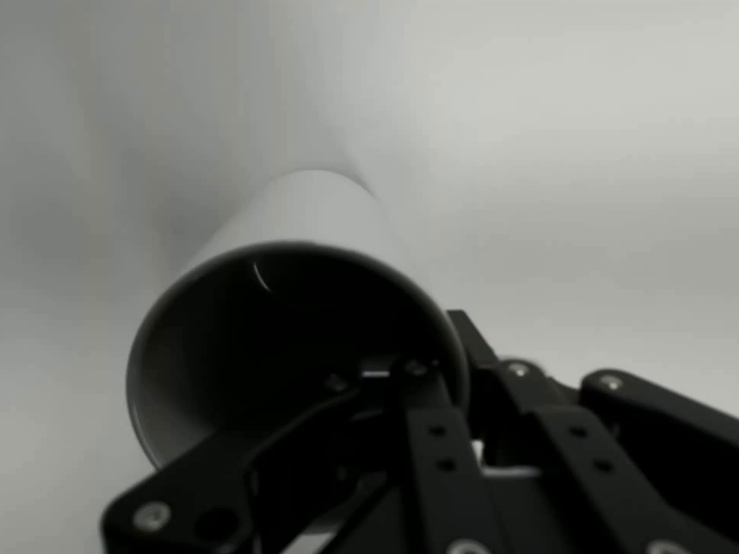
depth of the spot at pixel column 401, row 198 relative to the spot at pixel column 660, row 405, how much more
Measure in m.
about 0.145m

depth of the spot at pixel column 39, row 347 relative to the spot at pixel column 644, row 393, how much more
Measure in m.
about 0.141m

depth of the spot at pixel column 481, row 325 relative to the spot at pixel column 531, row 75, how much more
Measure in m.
about 0.042m

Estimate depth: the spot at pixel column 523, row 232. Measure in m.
about 0.275m

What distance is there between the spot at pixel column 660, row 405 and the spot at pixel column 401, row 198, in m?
about 0.163m

